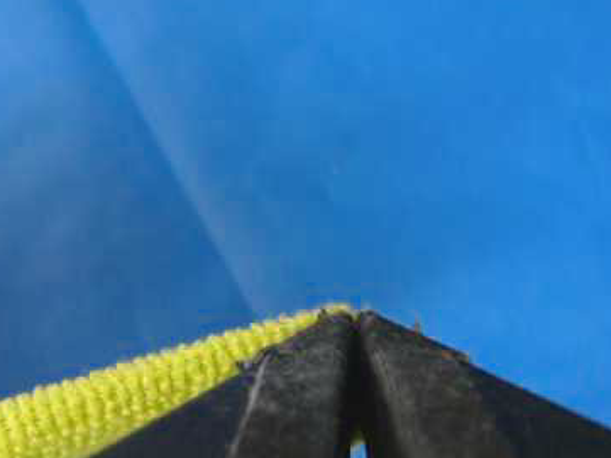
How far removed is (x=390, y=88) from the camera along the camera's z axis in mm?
372

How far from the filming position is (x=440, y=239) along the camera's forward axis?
35.0cm

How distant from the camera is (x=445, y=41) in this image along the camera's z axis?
379mm

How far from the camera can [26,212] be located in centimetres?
35.5

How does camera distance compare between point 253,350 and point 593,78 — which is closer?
point 253,350

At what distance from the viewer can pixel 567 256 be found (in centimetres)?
34.8

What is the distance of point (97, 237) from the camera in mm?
351

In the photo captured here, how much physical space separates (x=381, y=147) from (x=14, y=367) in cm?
13.6

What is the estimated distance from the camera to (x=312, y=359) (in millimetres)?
127

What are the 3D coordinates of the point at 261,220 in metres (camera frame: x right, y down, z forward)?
(-0.014, -0.003, 0.353)

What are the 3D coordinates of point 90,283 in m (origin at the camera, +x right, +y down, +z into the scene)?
(-0.067, 0.017, 0.346)

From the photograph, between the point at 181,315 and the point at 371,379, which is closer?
the point at 371,379

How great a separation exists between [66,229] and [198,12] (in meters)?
0.089

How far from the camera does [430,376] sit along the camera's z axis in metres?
0.119

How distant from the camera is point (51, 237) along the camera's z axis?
351 millimetres

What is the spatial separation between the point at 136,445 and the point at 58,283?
25.6 cm

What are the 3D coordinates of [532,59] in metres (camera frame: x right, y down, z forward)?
(0.077, -0.057, 0.377)

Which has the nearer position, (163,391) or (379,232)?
(163,391)

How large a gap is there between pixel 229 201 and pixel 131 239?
0.033 m

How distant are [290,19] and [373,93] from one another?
0.040 m

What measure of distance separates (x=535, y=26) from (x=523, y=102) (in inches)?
1.19
